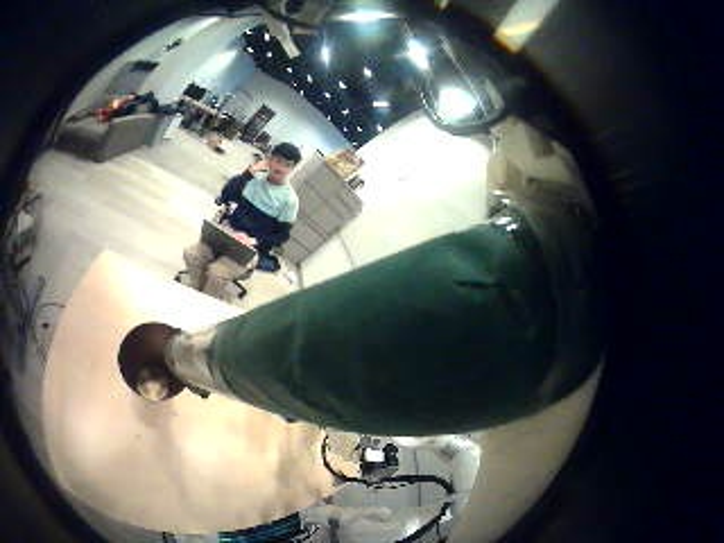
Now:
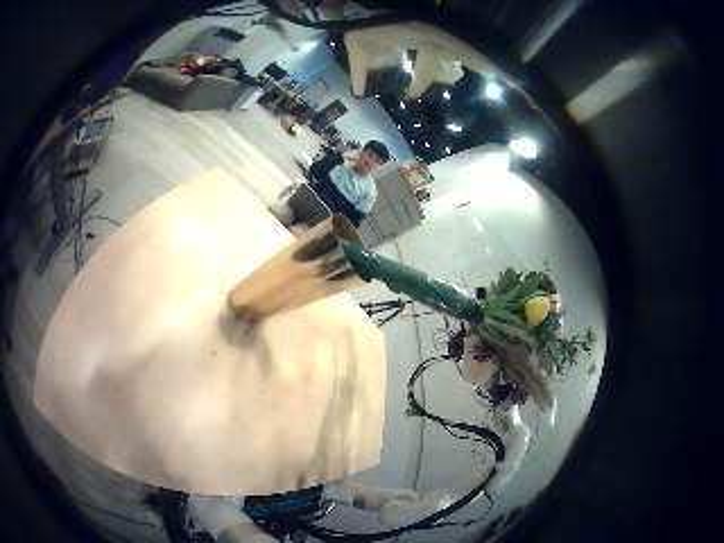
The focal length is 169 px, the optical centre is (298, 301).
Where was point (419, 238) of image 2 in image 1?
[364, 226]
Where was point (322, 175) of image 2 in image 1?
[237, 196]
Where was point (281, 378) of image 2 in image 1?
[205, 441]
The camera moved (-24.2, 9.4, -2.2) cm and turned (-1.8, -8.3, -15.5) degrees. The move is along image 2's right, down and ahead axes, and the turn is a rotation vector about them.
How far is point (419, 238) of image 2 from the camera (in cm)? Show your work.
In image 1: (364, 226)
Lens distortion: too large to triangulate
Estimated depth ~ 174.4 cm
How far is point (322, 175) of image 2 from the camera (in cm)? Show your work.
In image 1: (237, 196)
Lens distortion: too large to triangulate
Estimated depth ~ 102.5 cm
